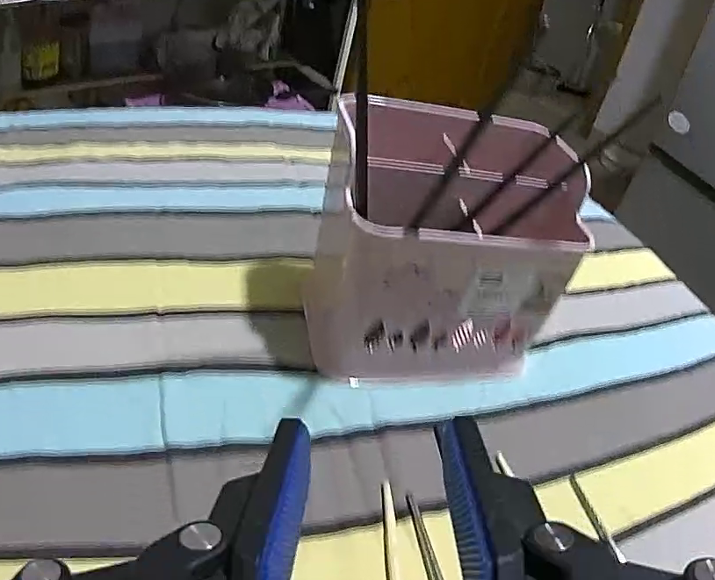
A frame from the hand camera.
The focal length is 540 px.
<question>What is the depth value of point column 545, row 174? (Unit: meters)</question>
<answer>Approximately 0.333m.</answer>
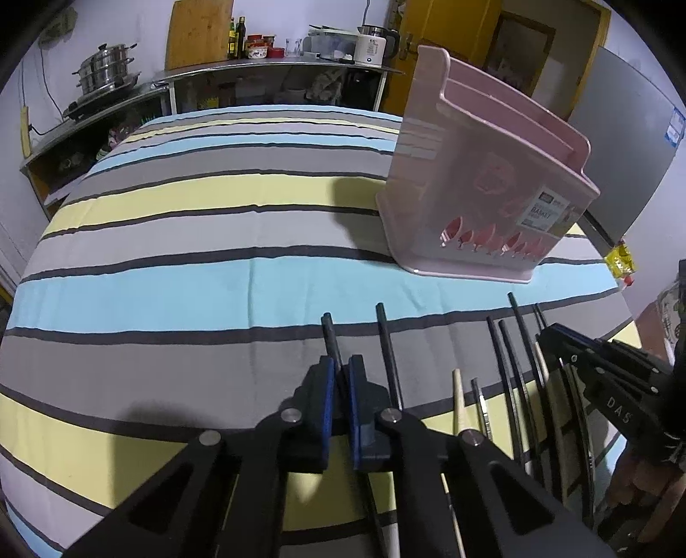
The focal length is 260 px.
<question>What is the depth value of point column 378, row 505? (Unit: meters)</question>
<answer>Approximately 0.093m.</answer>
